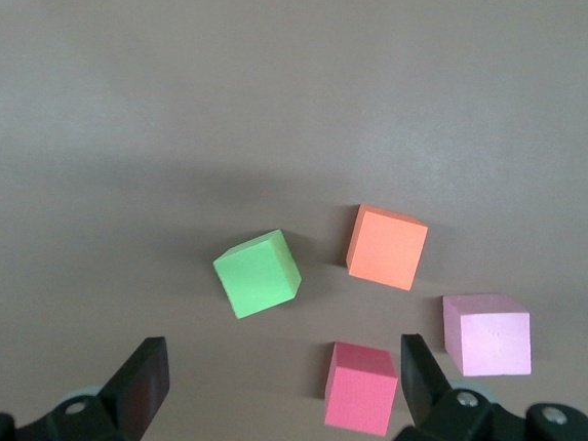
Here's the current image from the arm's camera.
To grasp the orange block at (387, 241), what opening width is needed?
Something like 2.5 inches.
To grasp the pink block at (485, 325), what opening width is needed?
Something like 3.1 inches.
